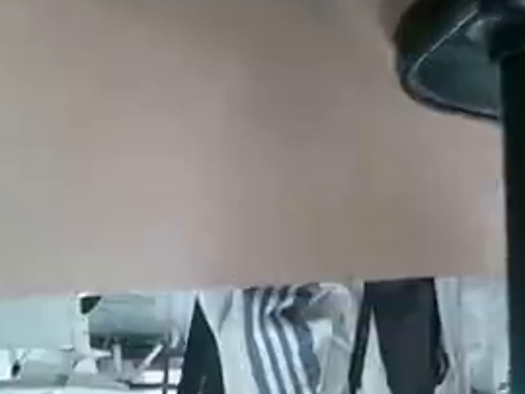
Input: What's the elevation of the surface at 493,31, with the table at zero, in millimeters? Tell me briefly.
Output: Its height is 19 mm.
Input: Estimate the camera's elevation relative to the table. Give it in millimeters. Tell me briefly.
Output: The camera is at 140 mm.
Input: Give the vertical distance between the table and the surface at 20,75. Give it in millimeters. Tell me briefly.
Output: Its height is 0 mm.
